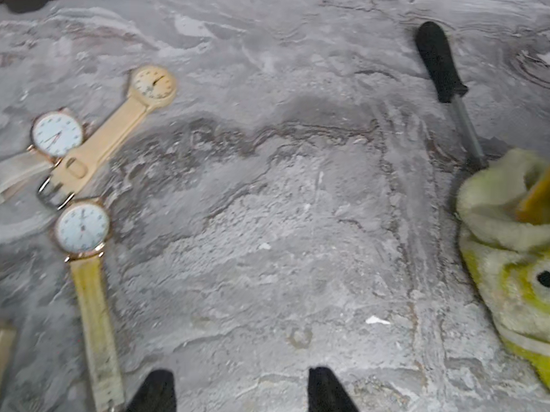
**Question:** When the gripper slides sideways to push the beige-strapped watch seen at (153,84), which side of the gripper trails, right or left, from the camera's view?
**Answer:** right

**Question:** If this image were displayed mirrored, would the beige-strapped watch show up on the right or left half?
**Answer:** right

